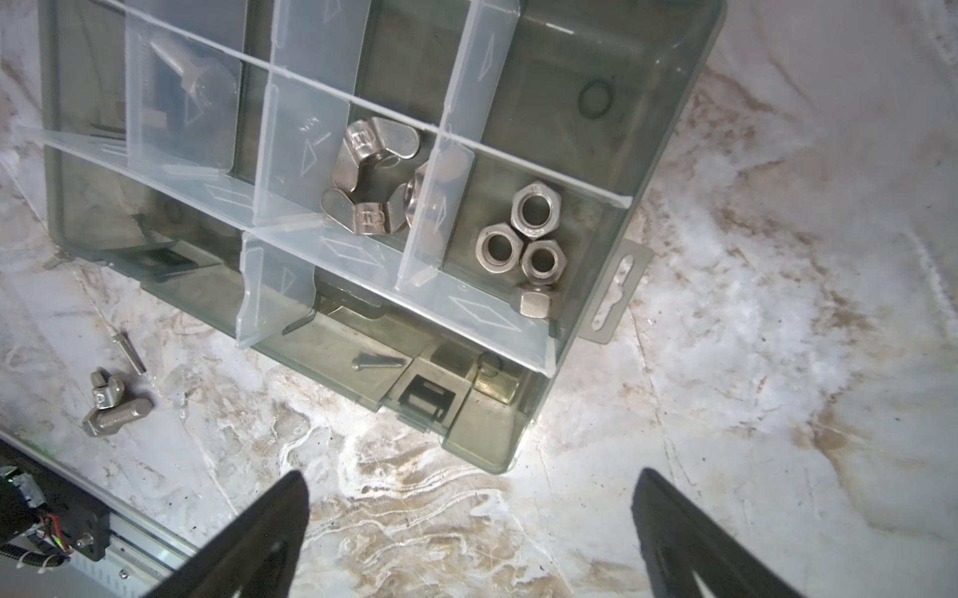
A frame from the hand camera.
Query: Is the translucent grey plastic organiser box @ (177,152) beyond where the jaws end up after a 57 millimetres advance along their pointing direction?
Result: Yes.
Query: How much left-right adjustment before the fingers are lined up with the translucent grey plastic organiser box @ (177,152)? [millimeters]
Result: Left 154 millimetres.
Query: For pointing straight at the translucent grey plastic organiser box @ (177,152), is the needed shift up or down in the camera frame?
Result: Up.
